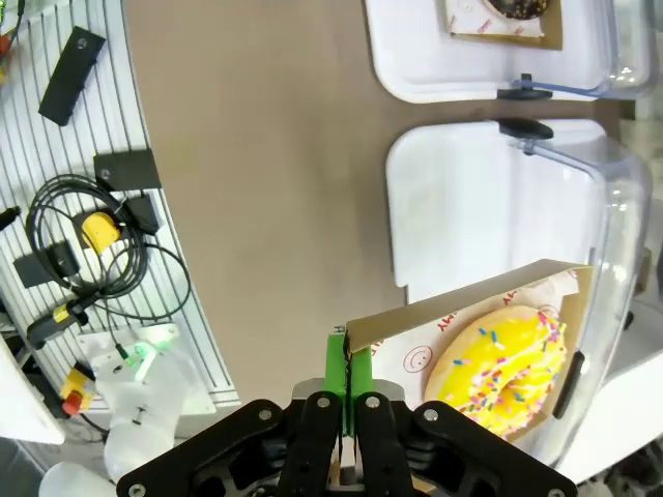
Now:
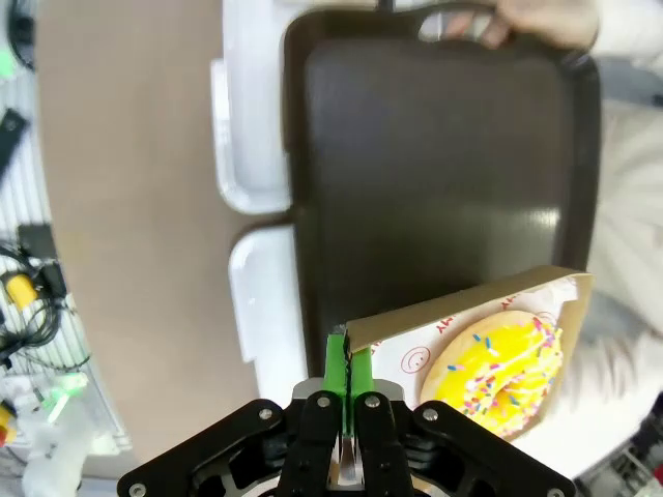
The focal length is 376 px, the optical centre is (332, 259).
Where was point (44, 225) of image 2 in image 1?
[129, 151]
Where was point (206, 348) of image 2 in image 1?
[345, 275]
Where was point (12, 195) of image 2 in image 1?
[89, 122]
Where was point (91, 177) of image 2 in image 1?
[203, 70]
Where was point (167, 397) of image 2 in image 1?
[290, 339]
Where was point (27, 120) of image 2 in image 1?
[103, 36]
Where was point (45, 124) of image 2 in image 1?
[138, 15]
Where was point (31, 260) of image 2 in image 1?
[113, 194]
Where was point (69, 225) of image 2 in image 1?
[173, 130]
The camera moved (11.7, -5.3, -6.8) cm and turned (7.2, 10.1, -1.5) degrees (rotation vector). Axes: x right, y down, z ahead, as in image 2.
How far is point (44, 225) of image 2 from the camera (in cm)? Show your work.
In image 1: (129, 151)
Lens distortion: too large to triangulate
Estimated depth ≈ 51.2 cm
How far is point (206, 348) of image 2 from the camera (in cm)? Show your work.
In image 1: (345, 275)
Lens distortion: too large to triangulate
Estimated depth ≈ 51.8 cm
